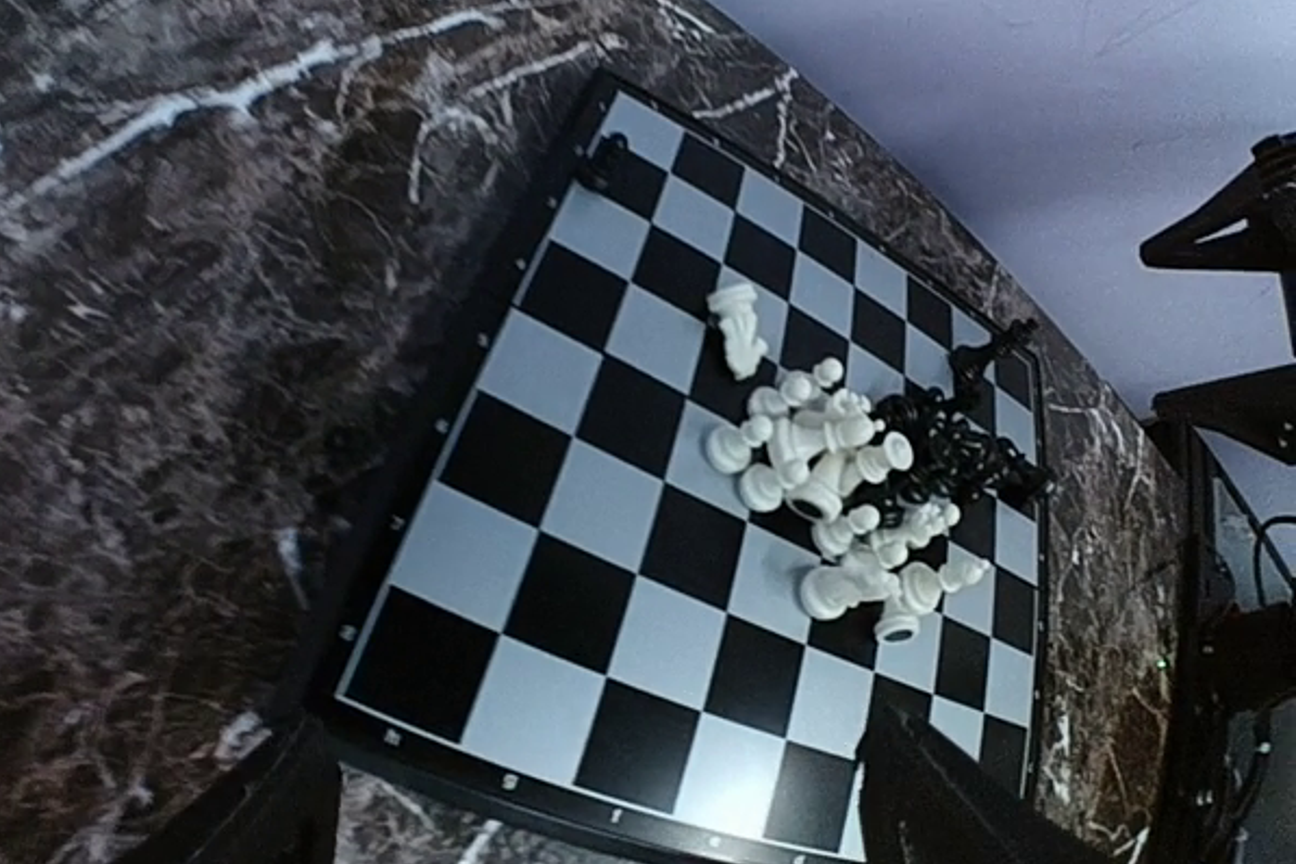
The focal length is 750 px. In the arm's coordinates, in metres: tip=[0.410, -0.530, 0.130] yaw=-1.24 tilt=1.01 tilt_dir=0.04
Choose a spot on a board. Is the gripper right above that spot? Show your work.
Board: at (574, 648)
Going straight down, the gripper lands at: (446, 761)
Error right in the image ≈ 0.034 m
Error up in the image ≈ 0.032 m
Image right, in the arm's axes = (cos(yaw), sin(yaw)) = (cos(-1.24), sin(-1.24)) = (0.325, -0.946)
Image up, in the arm's axes = (-sin(yaw), cos(yaw)) = (0.946, 0.325)
Move = error right * image right + error up * image up = 0.034 * (0.325, -0.946) + 0.032 * (0.946, 0.325) = (0.041, -0.022) m
Goal = tip + move = (0.410, -0.530) + (0.041, -0.022) = (0.451, -0.552) m
Distance to move = sqrt(0.041^2 + (-0.022)^2) = 0.047 m
Lined up (within 0.02 m)? 0.047 >= 0.02, so no
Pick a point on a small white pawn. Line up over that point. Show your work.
Small white pawn: at (728, 446)
Going straight down, the gripper lands at: (446, 761)
Error right in the image ≈ 0.083 m
Error up in the image ≈ 0.096 m
Image right, in the arm's axes = (cos(yaw), sin(yaw)) = (cos(-1.24), sin(-1.24)) = (0.325, -0.946)
Image up, in the arm's axes = (-sin(yaw), cos(yaw)) = (0.946, 0.325)
Move = error right * image right + error up * image up = 0.083 * (0.325, -0.946) + 0.096 * (0.946, 0.325) = (0.118, -0.047) m
Goal = tip + move = (0.410, -0.530) + (0.118, -0.047) = (0.528, -0.577) m
Distance to move = sqrt(0.118^2 + (-0.047)^2) = 0.127 m
Lined up before the move (within 0.02 m)? 0.127 >= 0.02, so no
